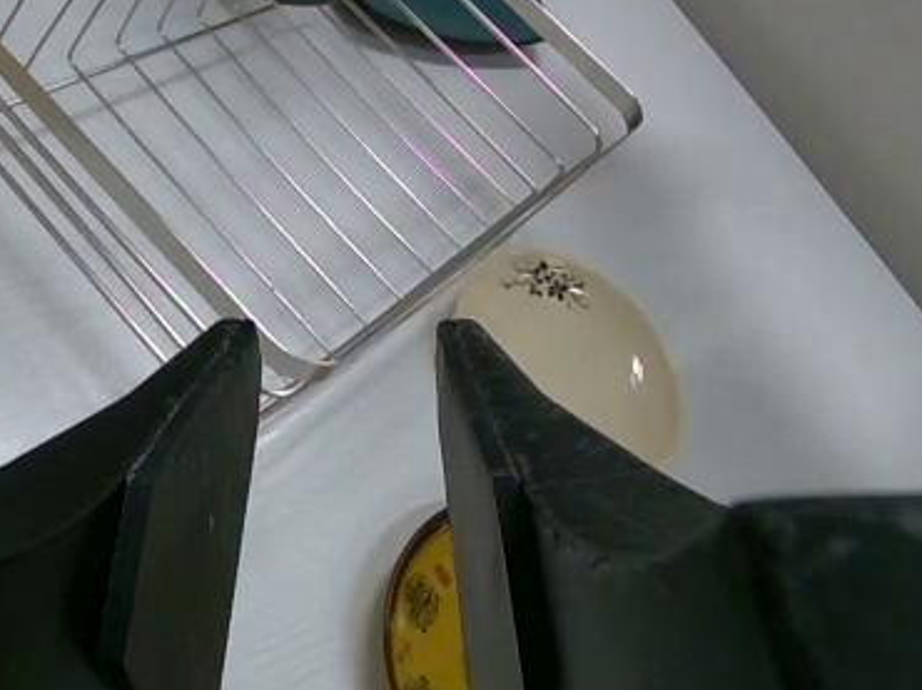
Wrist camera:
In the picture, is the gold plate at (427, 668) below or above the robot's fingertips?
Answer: In the picture, the gold plate at (427, 668) is below the robot's fingertips.
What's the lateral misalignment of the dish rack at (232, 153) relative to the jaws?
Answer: 8 cm to the left, more or less.
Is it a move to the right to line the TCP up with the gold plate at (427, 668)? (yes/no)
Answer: Yes.
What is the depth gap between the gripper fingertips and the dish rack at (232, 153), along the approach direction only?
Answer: About 30 cm, forward only.
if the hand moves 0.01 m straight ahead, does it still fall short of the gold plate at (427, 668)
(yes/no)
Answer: Yes.
